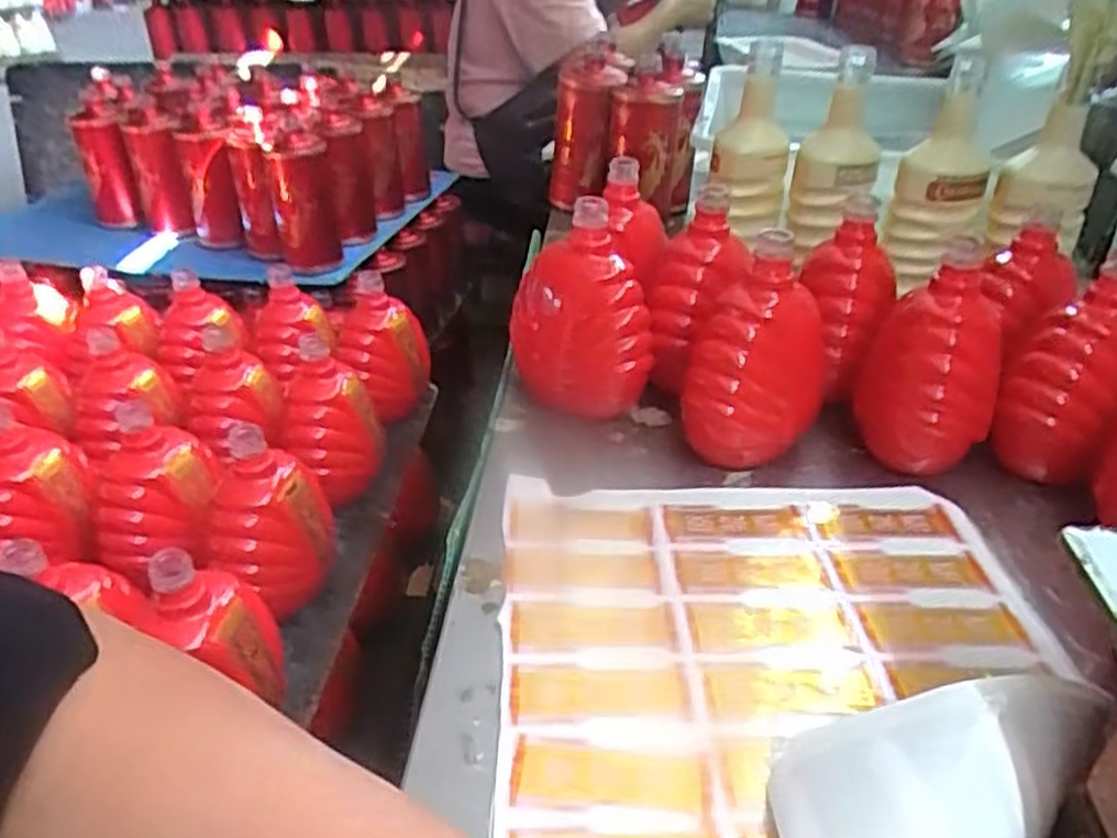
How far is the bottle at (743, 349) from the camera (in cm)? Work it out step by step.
Endpoints: (784, 230), (731, 470)
Actual size ≈ 18.6 cm
Apparent size = √((784 − 731)² + (470 − 230)²) = 246 px
Focal length ≈ 850 px
Distance from the camera = focal length × actual size ÷ apparent size = 850 × 18.6 ÷ 246 = 64.3 cm
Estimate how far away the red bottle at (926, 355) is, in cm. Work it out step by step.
Endpoints: (959, 237), (912, 475)
Actual size ≈ 18.3 cm
Apparent size = √((959 − 912)² + (475 − 237)²) = 243 px
Distance from the camera = focal length × actual size ÷ apparent size = 850 × 18.3 ÷ 243 = 64.0 cm
